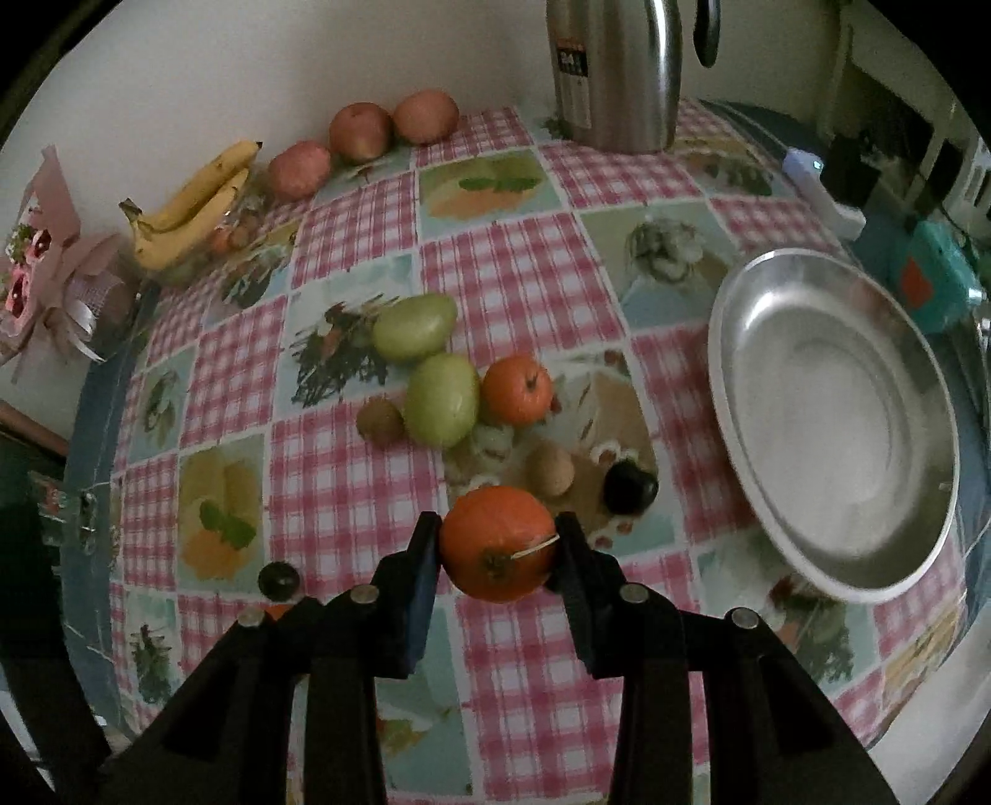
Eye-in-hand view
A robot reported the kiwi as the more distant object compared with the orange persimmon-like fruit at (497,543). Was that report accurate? yes
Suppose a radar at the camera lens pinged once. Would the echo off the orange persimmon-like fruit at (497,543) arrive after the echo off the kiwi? no
